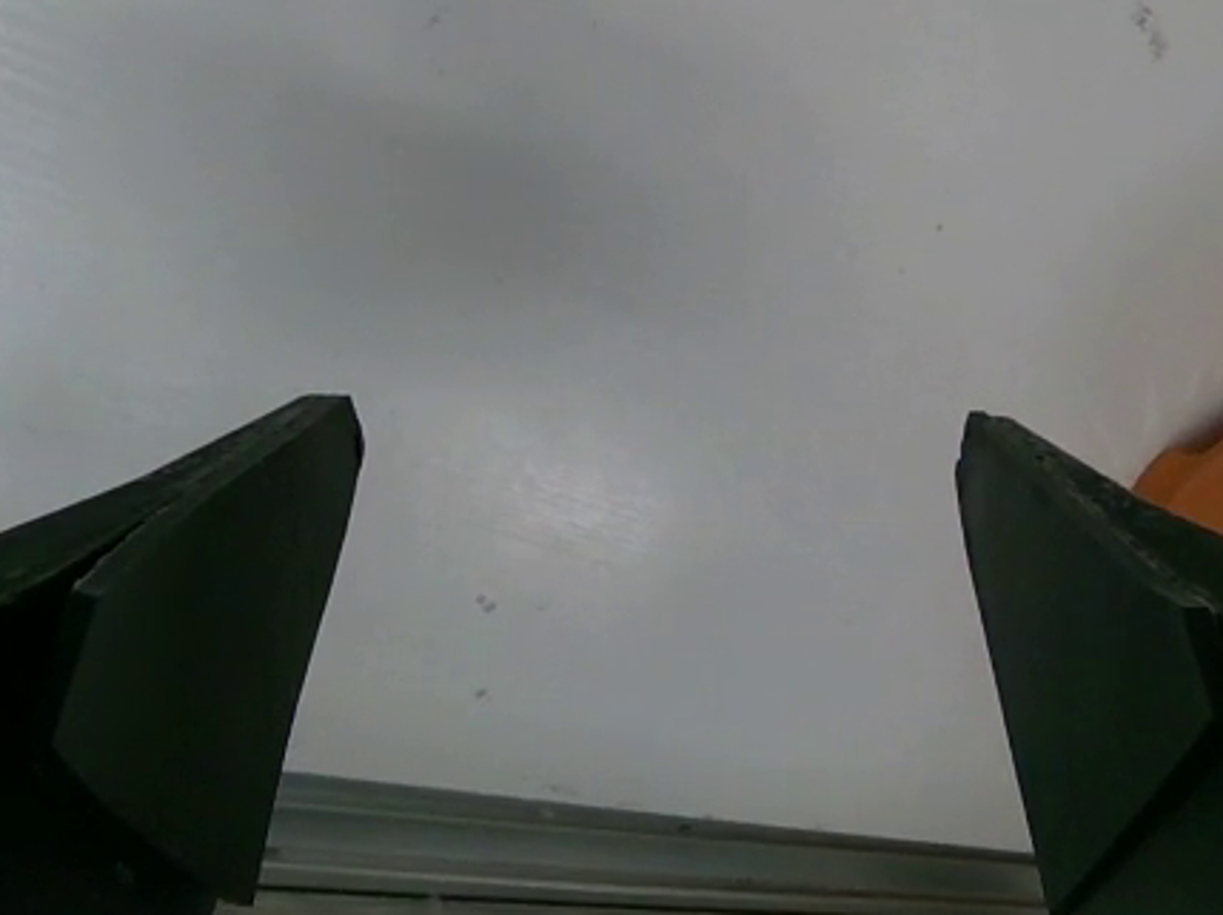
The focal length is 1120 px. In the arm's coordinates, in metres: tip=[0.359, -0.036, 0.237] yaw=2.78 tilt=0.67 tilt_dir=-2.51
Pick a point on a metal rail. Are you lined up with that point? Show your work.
Metal rail: at (363, 856)
Where the gripper would land if lowered straight down: (389, 138)
Error right in the picture ≈ -0.032 m
Error up in the picture ≈ -0.287 m
Picture right, in the arm's axes = (cos(yaw), sin(yaw)) = (cos(2.78), sin(2.78)) = (-0.935, 0.354)
Picture up, in the arm's axes = (-sin(yaw), cos(yaw)) = (-0.354, -0.935)
Move = error right × picture right + error up × picture up = -0.032 × (-0.935, 0.354) + (-0.287) × (-0.354, -0.935) = (0.132, 0.257) m
Goal = tip + move = (0.359, -0.036) + (0.132, 0.257) = (0.491, 0.221) m
Length of the move = √(0.132² + 0.257²) = 0.289 m
Lined up (within 0.02 m)? 0.289 ≥ 0.02, so no
